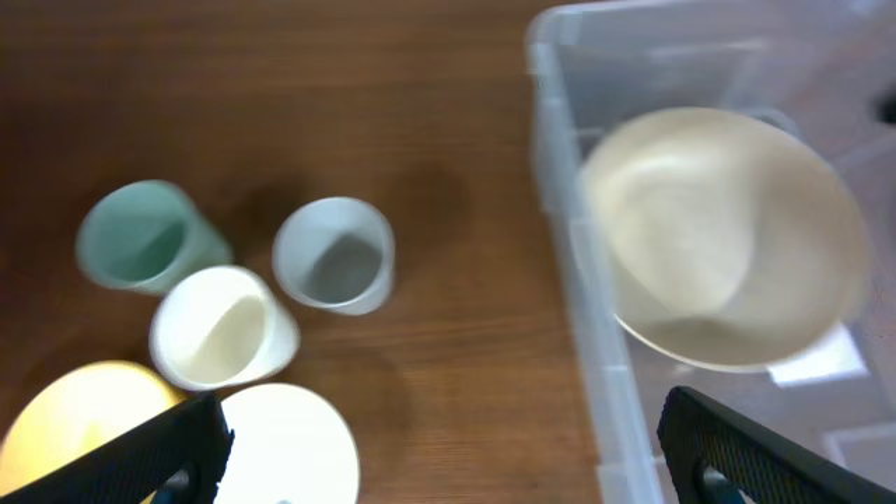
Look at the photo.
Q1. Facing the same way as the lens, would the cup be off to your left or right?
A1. Left

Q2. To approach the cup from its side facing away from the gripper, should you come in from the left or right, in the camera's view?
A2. Left

